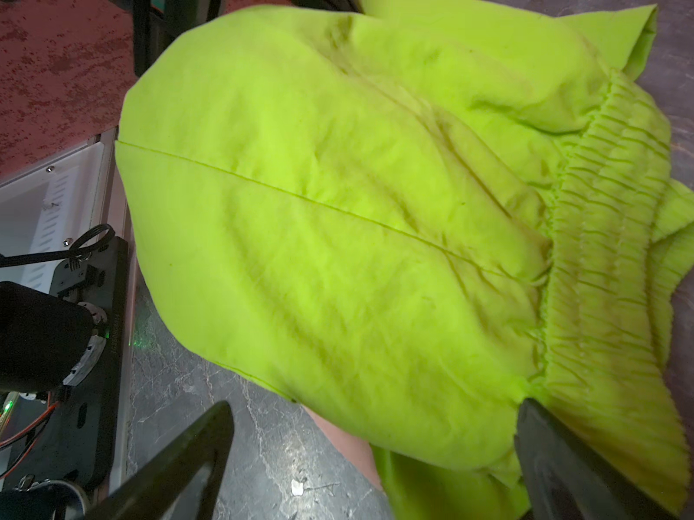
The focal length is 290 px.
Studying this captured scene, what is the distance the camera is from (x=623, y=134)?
12.4cm

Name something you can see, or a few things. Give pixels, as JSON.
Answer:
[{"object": "waistband", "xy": [607, 251]}]

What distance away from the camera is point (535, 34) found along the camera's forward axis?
0.453 ft

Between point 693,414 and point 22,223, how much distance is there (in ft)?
2.022

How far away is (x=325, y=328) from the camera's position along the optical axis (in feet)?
0.380

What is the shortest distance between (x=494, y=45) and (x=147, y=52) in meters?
0.187

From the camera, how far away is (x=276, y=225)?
12.9 centimetres

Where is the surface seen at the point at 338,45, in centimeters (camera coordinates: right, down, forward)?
(-0.4, -10.4, 15.0)

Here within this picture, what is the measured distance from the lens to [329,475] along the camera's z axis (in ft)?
0.569

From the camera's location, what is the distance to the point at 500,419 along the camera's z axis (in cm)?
10.0

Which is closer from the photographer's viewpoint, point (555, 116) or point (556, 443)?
point (556, 443)

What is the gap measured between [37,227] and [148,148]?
32.2cm

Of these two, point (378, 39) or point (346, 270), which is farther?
point (378, 39)

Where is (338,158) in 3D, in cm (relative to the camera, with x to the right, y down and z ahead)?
(-0.3, -4.1, 12.7)

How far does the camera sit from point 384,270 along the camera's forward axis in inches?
4.47

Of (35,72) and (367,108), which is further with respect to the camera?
(35,72)

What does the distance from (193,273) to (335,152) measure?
85 millimetres

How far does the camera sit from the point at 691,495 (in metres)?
0.125
